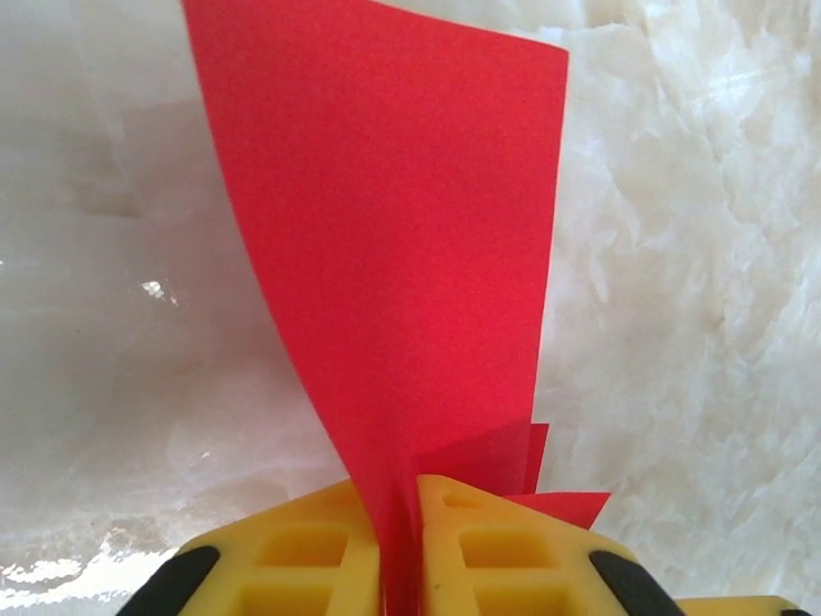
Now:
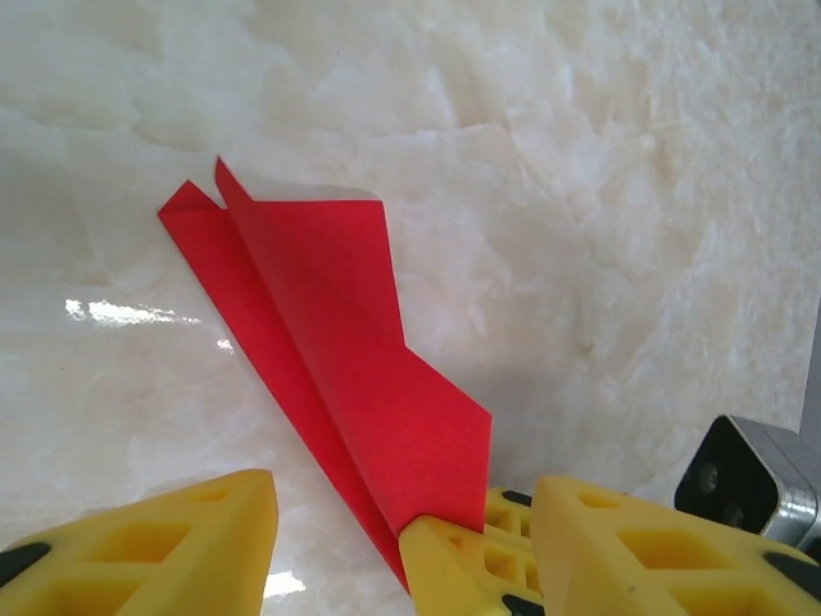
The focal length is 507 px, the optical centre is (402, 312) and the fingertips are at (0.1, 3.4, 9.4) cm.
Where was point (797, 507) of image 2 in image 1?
out of view
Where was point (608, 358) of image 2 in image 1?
[739, 333]
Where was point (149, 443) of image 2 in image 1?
[195, 433]
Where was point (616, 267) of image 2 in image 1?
[755, 221]
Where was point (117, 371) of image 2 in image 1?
[150, 336]
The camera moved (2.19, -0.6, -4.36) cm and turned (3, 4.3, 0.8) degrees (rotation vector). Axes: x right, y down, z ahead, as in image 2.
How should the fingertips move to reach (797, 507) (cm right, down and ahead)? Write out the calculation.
In image 1: out of view, so can't triangulate
Estimated depth ≈ 11.9 cm
Right of the camera ≈ 9.4 cm
Down from the camera ≈ 4.7 cm
Offset = (right, down, depth) - fingertips = (9.4, 4.7, 11.9) - (0.1, 3.4, 9.4) = (9.3, 1.3, 2.5) cm
If I closed now, would that point be between the fingertips? no
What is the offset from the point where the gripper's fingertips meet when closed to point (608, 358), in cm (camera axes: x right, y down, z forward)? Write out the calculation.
In image 1: (739, 333)
Lens distortion: small
Without the rotation = (739, 333) rotated by (-3, -4.3, -0.8) degrees = (688, 354)
Parallax in x = 688 - 608 = 80 px
Pixels from centre = 688 - 402 = 286 px
Depth = (focal length × move right - pixels from centre × move ahead) / parallax = (507 × 2.19 - 286 × (-4.36)) / 80 = (1110.33 - (-1246.96)) / 80 = 2357.29 / 80 = 29.5 cm
Right of the camera = (x - centre x) × depth / focal length = (608 - 402) × 29.5 / 507 = 12.0 cm
Down from the camera = (y - centre y) × depth / focal length = (358 - 312) × 29.5 / 507 = 2.7 cm
Offset = (right, down, depth) - fingertips = (12.0, 2.7, 29.5) - (0.1, 3.4, 9.4) = (11.9, -0.7, 20.1) cm
If I closed now, would that point be between the fingertips? no
